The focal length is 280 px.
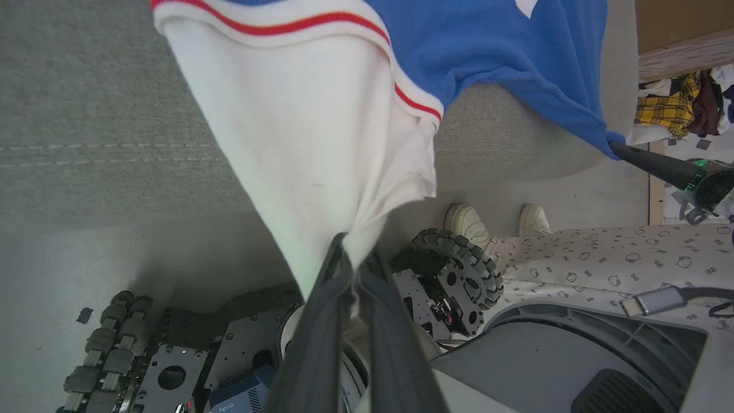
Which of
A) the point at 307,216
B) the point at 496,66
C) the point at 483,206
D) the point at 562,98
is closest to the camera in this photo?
the point at 307,216

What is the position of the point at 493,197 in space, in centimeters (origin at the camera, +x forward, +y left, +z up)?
(82.4, -37.4, 0.3)

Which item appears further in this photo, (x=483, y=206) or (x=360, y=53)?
(x=483, y=206)

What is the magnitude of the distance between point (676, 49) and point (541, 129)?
0.891m

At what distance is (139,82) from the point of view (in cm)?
12.1

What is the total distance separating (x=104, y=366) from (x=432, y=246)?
1.672ft

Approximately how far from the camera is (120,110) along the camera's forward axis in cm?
12.2

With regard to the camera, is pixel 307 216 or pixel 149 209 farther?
pixel 149 209

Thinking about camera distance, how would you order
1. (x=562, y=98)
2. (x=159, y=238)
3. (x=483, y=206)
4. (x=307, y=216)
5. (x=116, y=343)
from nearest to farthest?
(x=307, y=216) < (x=562, y=98) < (x=116, y=343) < (x=159, y=238) < (x=483, y=206)

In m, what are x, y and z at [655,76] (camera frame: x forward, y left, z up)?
(1.007, -1.095, 0.458)

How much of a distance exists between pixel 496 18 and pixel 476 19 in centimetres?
2.2

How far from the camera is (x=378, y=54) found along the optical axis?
132 millimetres

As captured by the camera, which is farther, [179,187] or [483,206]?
[483,206]

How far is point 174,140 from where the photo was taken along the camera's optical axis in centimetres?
13.8

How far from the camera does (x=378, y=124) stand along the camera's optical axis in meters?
0.130

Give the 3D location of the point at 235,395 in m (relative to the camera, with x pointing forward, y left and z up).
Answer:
(0.334, 0.155, -0.237)

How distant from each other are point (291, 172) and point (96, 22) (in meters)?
0.098

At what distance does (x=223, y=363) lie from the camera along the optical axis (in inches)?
13.70

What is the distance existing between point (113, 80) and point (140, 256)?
1.204 feet

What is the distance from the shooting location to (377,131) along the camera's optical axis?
5.06 inches

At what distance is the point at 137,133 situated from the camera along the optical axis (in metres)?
0.129

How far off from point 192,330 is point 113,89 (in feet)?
1.045

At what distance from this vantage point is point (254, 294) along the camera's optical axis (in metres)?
0.430
